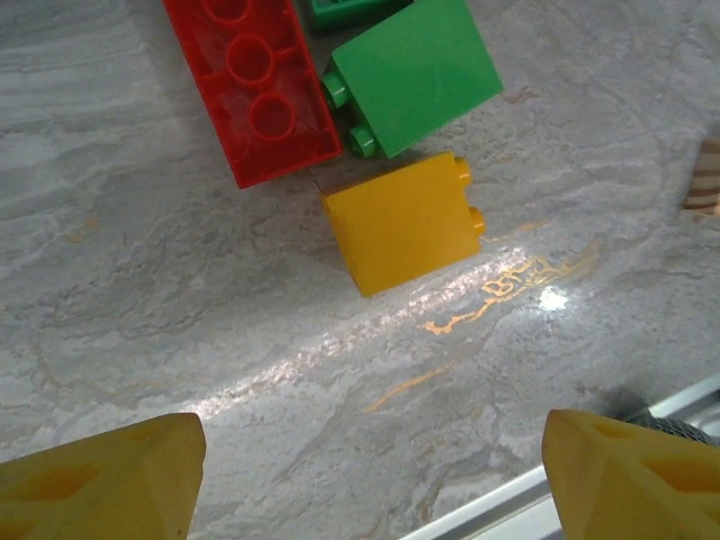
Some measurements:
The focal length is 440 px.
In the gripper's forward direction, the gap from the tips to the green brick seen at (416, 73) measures six centimetres.
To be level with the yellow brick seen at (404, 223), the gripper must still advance five centimetres.
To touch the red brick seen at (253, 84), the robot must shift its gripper three centimetres to the left, seven centimetres up and six centimetres forward.
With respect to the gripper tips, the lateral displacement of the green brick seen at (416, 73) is one centimetre to the right.
